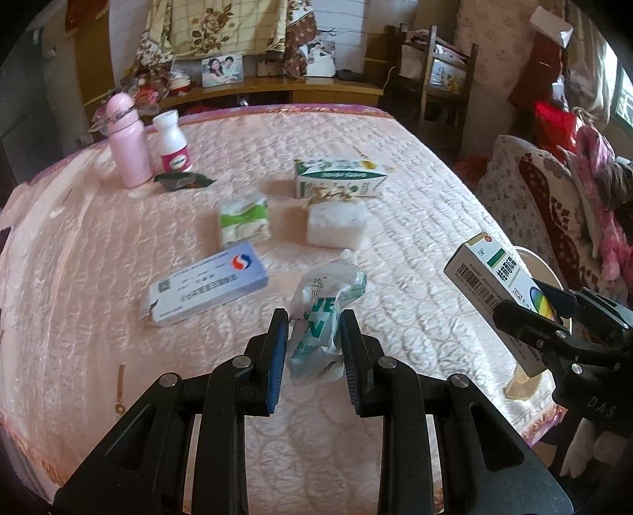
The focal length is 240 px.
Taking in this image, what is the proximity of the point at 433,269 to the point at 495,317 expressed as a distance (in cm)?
14.2

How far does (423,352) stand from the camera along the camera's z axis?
187 millimetres

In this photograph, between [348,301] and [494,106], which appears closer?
[348,301]

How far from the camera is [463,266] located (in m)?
0.132

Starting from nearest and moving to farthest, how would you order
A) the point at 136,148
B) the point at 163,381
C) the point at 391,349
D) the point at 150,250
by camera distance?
the point at 163,381 → the point at 391,349 → the point at 150,250 → the point at 136,148

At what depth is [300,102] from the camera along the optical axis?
119.0 centimetres

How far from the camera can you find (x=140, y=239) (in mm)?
253

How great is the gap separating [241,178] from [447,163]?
1.473 meters

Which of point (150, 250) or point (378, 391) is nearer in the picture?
point (378, 391)

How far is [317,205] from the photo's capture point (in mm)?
240

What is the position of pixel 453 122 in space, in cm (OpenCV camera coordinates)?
(91.5, -88.9, 120.7)

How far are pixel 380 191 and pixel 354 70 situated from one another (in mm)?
1579

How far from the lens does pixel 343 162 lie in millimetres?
306

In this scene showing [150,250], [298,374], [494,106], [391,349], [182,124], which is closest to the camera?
[298,374]

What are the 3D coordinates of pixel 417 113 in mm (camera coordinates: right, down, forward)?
(605, -837, 1133)

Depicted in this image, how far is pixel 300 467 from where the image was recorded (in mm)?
125

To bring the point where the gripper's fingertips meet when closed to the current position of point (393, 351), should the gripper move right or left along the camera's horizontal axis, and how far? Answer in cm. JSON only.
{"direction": "right", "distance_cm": 6.8}

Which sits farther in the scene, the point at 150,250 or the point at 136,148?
the point at 136,148

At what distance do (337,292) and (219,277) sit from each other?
131mm

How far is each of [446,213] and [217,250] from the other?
31.3cm

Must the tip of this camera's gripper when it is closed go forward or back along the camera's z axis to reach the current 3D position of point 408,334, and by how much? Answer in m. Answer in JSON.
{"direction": "forward", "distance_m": 0.068}

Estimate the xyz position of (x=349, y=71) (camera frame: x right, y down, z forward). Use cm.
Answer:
(24.6, -128.7, 129.5)

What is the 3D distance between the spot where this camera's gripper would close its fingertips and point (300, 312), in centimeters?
2.4

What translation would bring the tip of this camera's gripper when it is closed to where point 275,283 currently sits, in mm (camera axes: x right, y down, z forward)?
(-35, -12, 96)

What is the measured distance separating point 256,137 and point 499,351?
1.743ft

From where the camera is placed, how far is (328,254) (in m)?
0.253

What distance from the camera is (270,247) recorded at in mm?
254
